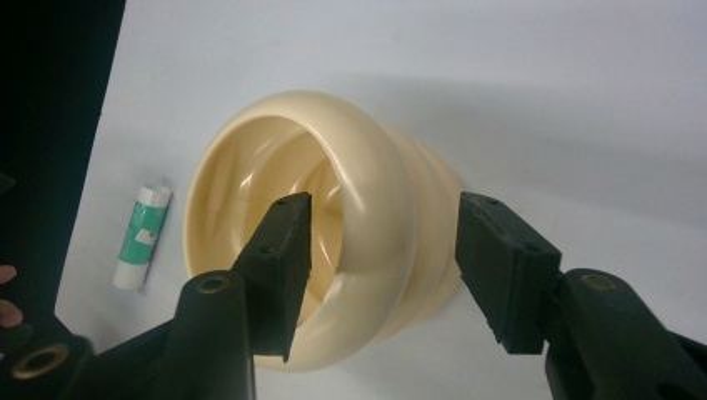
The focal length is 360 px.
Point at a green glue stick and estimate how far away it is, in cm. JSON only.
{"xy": [154, 195], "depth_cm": 31.4}
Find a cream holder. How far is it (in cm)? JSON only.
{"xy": [300, 144], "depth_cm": 15.9}
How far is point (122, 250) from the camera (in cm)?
32.3
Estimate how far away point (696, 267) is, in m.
0.135
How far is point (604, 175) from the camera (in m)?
0.153
